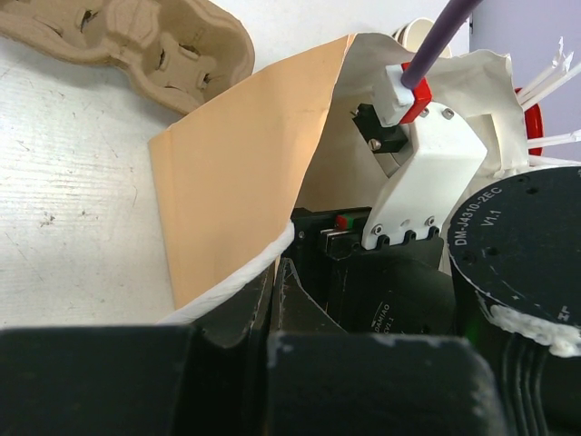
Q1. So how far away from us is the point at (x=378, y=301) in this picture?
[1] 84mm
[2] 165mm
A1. [2]

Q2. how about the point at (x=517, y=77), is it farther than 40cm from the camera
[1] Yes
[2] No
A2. [1]

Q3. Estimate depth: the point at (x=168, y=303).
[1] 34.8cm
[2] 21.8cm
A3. [1]

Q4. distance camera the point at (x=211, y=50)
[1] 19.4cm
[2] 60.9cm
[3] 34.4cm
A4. [3]

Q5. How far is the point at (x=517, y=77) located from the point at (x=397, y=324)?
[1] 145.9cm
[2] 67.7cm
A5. [2]

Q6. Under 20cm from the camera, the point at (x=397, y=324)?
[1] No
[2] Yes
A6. [2]

